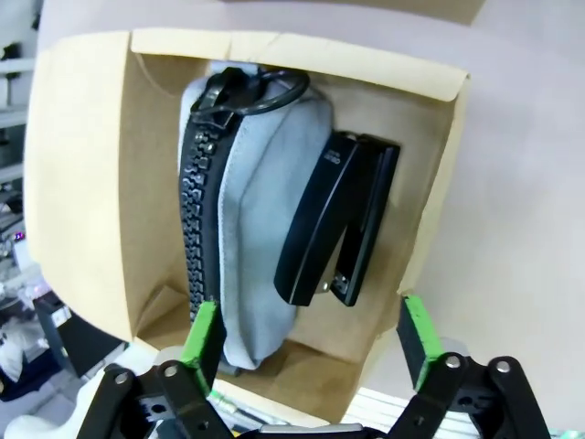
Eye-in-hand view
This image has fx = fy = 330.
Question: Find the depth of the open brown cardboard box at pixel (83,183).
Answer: 8.2 inches from the camera.

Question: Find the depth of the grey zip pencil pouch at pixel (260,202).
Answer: 6.9 inches from the camera.

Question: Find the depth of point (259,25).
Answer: 8.3 inches from the camera.

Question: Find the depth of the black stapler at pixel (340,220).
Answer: 7.2 inches from the camera.

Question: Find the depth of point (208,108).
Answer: 6.0 inches from the camera.

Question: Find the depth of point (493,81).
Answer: 6.8 inches from the camera.

